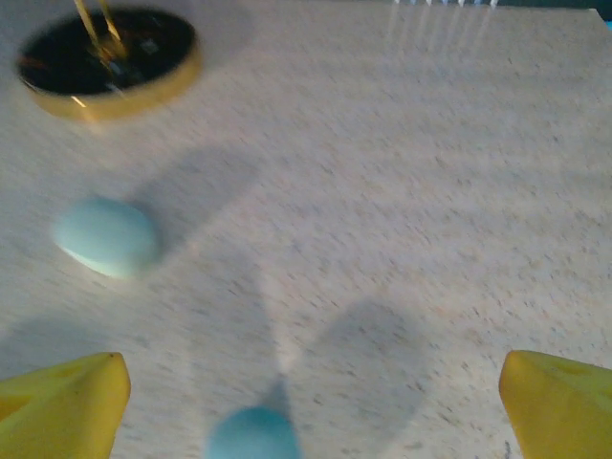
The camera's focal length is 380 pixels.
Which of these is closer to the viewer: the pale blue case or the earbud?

The earbud

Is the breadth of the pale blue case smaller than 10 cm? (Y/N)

Y

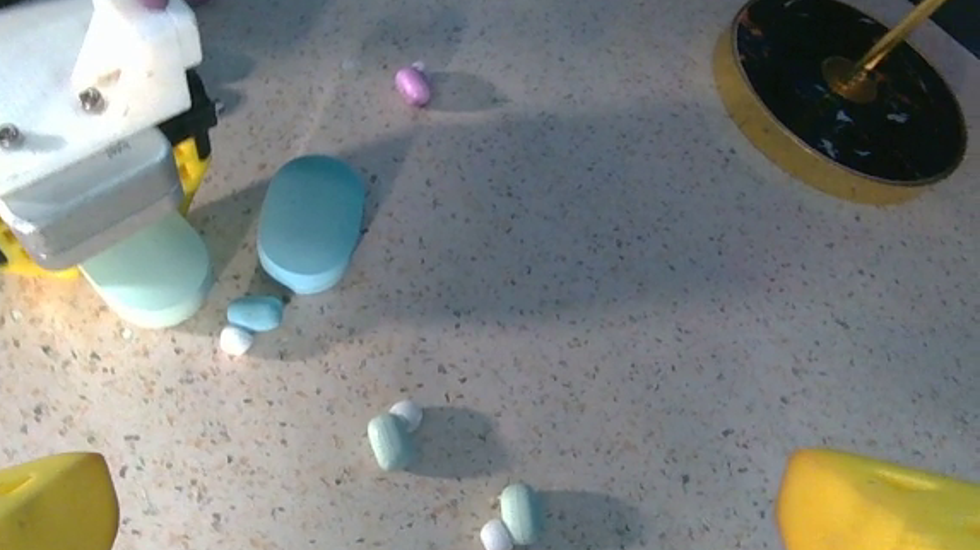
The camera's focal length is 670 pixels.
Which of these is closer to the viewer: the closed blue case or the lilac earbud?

The closed blue case

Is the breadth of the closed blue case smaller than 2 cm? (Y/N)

N

